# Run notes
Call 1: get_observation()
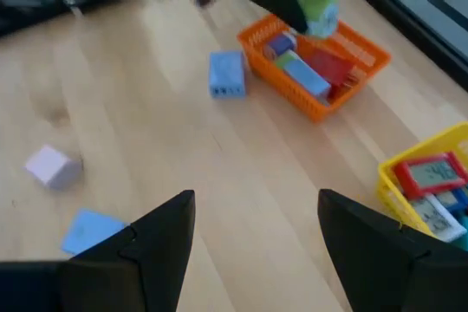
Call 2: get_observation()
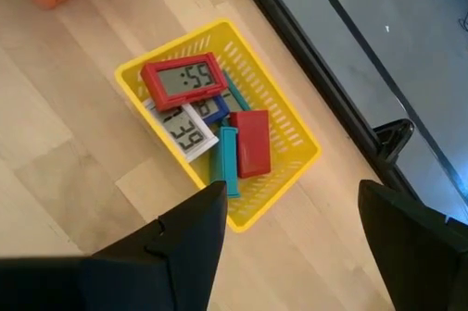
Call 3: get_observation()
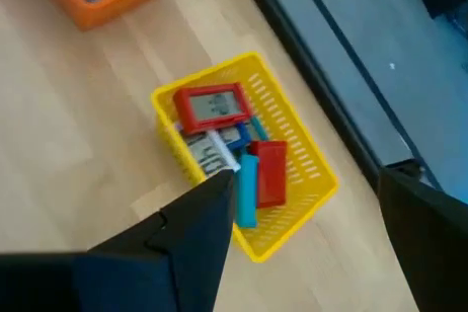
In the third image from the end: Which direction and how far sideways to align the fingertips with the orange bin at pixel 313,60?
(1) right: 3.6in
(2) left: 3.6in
(1) right: 3.6in
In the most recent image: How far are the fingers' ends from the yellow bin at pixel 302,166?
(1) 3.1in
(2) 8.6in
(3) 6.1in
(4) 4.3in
(2) 8.6in
